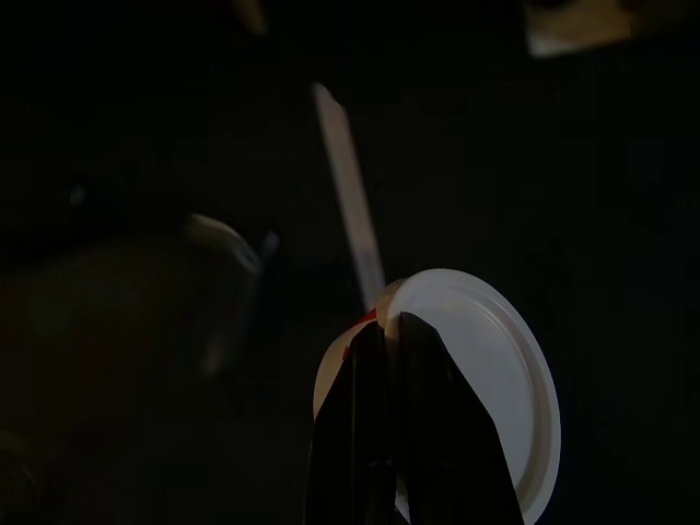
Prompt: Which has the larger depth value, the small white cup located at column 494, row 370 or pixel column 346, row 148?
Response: Pixel column 346, row 148 is the more distant one.

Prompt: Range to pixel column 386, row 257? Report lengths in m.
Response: 0.548 meters or so.

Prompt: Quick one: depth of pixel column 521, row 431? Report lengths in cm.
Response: The camera is 13.2 centimeters from pixel column 521, row 431.

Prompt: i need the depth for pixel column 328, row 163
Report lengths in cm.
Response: That's 53.5 centimeters.

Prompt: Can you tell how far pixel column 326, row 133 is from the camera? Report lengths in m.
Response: 0.532 meters or so.

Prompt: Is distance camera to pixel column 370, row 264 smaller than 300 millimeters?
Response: no

